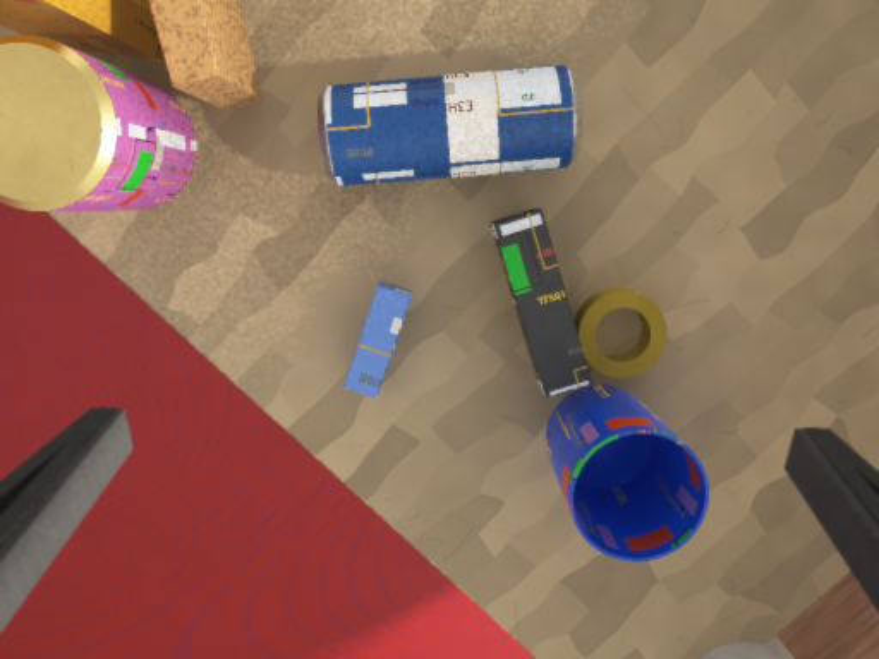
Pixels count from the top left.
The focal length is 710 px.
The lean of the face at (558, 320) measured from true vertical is 90°.
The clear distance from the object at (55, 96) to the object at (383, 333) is 4.9 inches.
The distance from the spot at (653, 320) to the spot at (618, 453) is 3.4 inches.
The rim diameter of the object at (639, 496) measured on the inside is 2.5 inches.
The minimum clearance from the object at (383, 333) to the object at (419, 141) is 2.2 inches.
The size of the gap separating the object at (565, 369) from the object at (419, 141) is 0.8 inches.
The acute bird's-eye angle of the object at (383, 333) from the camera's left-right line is 71°.
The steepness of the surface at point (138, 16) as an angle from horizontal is 90°.
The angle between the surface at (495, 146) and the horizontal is 32°.
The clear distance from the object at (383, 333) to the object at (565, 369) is 2.2 inches.
